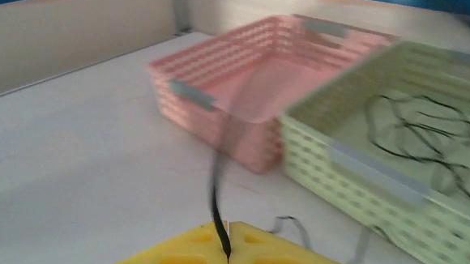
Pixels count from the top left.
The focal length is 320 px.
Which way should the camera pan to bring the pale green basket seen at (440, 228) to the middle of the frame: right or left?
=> right
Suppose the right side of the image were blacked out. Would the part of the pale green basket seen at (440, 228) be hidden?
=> yes
